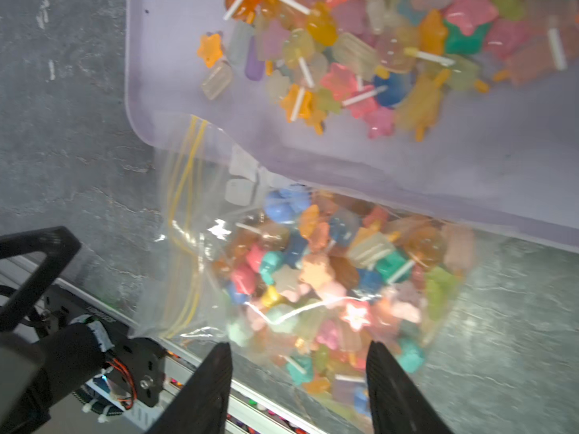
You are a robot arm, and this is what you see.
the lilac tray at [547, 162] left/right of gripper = right
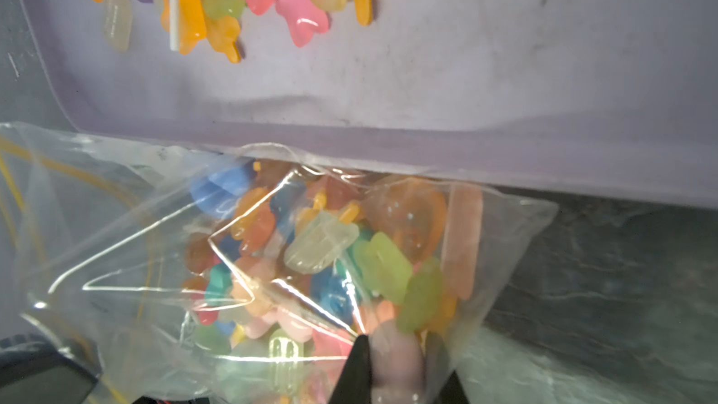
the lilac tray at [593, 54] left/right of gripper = right
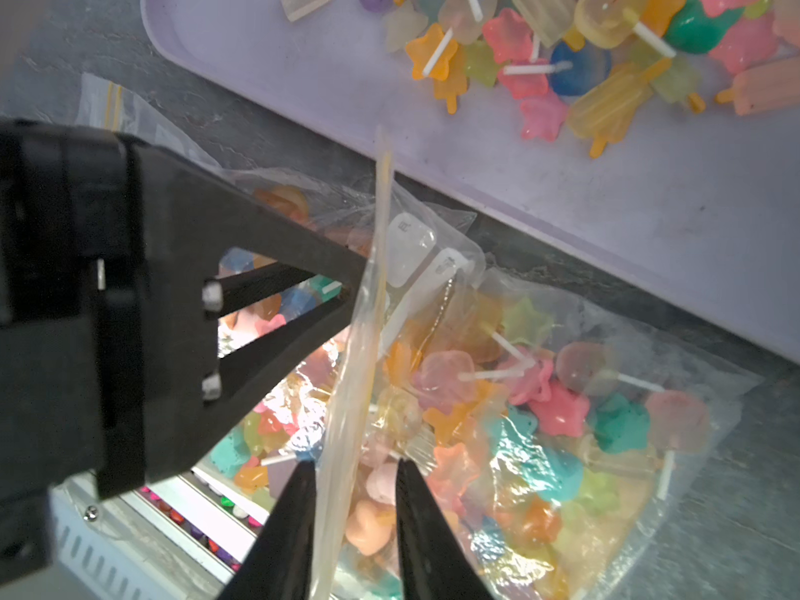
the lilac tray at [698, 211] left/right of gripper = right
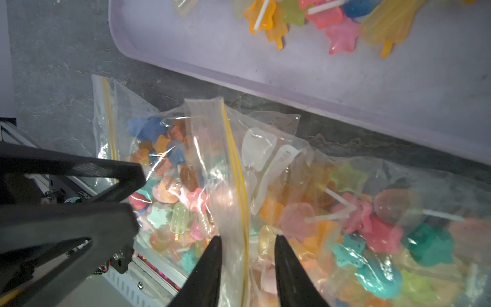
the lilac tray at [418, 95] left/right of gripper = right
